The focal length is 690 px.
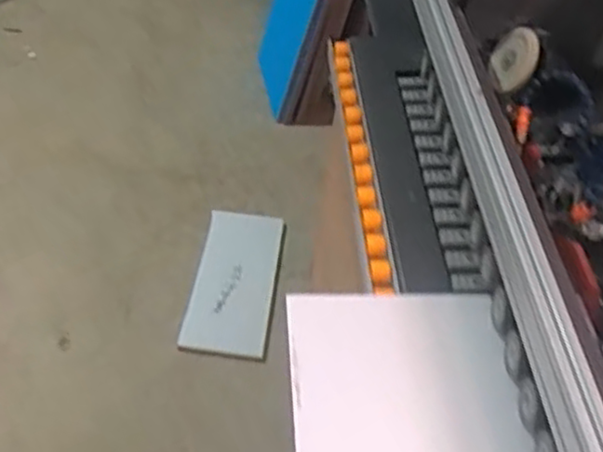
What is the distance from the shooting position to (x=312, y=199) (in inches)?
78.81

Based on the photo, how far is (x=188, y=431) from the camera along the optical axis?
1539 millimetres

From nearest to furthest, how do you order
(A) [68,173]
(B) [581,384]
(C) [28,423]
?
1. (B) [581,384]
2. (C) [28,423]
3. (A) [68,173]

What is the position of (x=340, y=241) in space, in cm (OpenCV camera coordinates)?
(10.3, 4.1, 190.2)

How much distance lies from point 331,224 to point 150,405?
69.6cm

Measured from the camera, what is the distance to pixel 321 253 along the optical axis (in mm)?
1889

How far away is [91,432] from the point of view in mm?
1531

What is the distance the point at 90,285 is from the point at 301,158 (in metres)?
0.748

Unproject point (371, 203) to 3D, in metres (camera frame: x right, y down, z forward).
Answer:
(0.099, -0.033, 0.991)

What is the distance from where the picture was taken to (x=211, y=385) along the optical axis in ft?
5.227

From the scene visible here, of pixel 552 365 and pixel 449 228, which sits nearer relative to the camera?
pixel 552 365

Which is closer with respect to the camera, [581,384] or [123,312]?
[581,384]

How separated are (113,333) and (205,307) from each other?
232 mm

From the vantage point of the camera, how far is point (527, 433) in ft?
2.439

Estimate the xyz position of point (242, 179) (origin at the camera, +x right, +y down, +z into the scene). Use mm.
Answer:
(-177, -140, 2043)

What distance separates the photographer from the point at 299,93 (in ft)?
6.910

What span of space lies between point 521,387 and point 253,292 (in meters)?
1.020

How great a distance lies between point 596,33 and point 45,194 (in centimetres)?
135.9

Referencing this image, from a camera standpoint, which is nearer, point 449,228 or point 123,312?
point 449,228

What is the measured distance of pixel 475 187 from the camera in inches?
35.82

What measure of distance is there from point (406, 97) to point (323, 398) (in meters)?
0.576

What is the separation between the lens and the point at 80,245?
1.766 metres

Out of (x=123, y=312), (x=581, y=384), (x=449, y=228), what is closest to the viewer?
(x=581, y=384)
